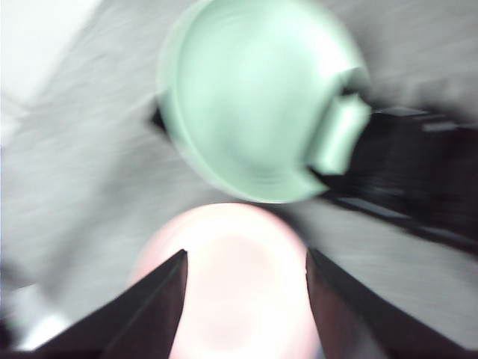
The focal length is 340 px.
Hey, if I want the gripper to keep clear of the pink plate at (232, 277), should it head down or up in the picture?
A: up
B: down
=> A: up
Is the green plate at (261, 98) sitting more than 1.7 inches off the gripper's centerline?
A: No
B: Yes
=> A: No
What's the sideways direction that gets the gripper clear of the pink plate at (232, 277)?
A: right
B: left
=> A: right
